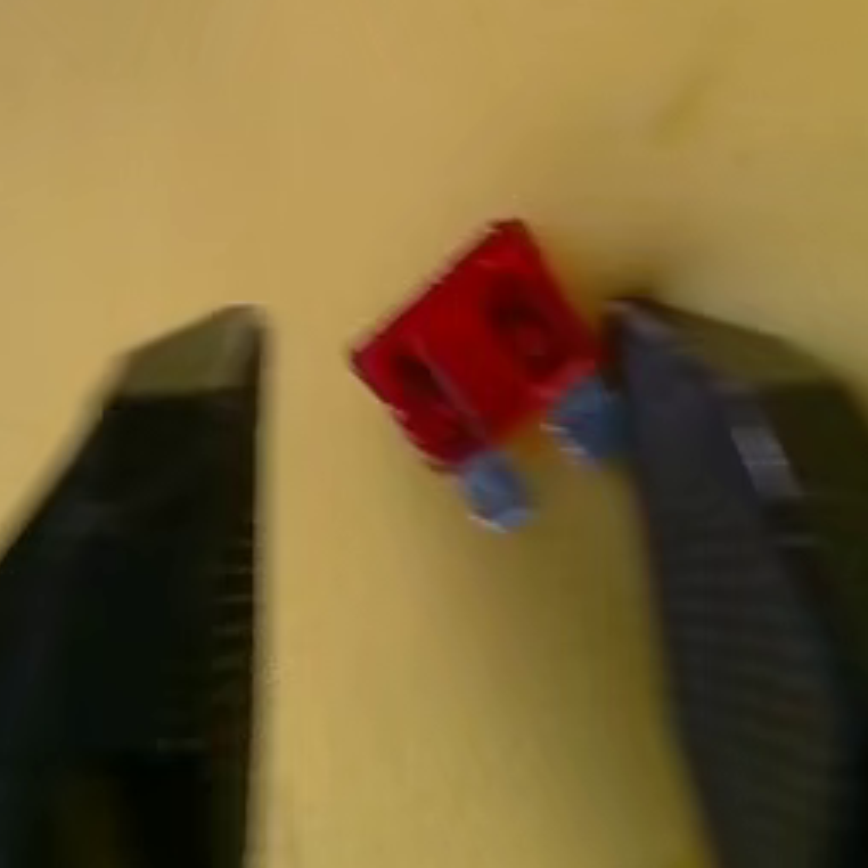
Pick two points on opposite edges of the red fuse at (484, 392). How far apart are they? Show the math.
True span ≈ 1.6 cm
Opposite edges: (416, 447), (579, 318)
Span in the image = √((579 - 416)² + (447 - 318)²) = 208 px
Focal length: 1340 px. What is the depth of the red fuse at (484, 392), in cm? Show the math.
Depth = focal length × true span / span in the image = 1340 × 1.6 / 208 = 10.3 cm
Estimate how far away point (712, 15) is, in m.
0.09
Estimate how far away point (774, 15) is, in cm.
9.1
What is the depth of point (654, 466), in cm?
9.0
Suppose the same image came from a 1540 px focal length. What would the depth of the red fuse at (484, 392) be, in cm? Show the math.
Depth = focal length × true span / span in the image = 1540 × 1.6 / 208 = 11.8 cm
